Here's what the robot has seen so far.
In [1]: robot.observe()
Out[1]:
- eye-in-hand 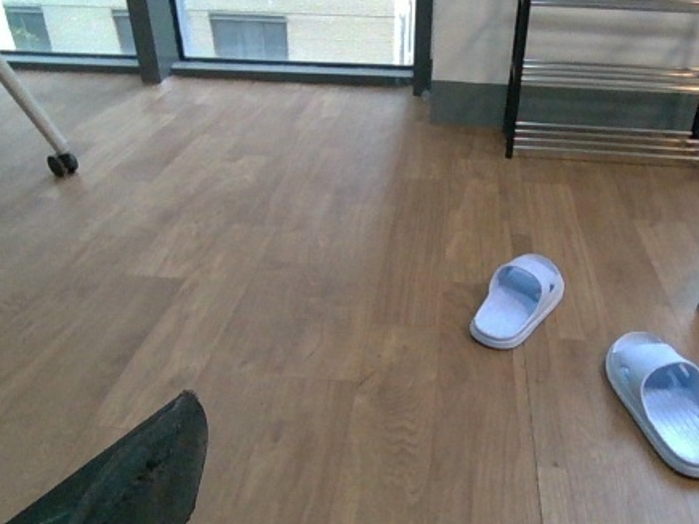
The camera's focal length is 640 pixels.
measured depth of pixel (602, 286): 1.03m
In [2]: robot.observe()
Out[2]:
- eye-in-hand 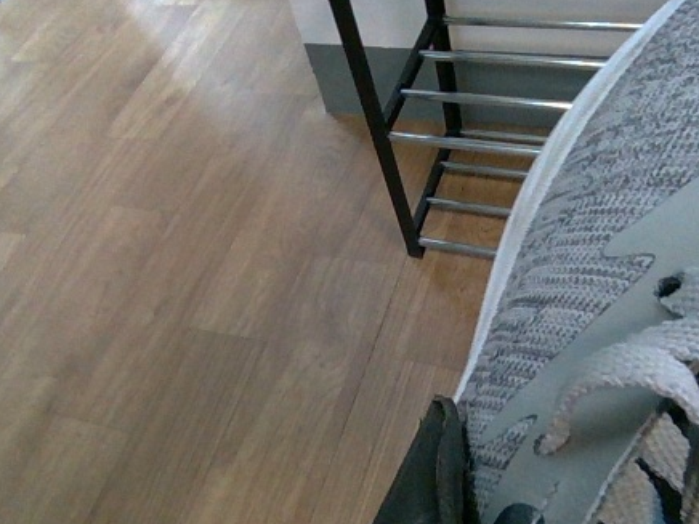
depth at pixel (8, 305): 0.87m
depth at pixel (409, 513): 0.07m
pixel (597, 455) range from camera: 0.07m
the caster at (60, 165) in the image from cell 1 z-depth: 1.51m
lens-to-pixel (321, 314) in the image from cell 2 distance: 0.72m
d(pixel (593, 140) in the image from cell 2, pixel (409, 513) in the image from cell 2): 0.07m
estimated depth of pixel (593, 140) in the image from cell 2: 0.11m
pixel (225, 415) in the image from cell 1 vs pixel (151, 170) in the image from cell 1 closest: pixel (225, 415) in the image from cell 1
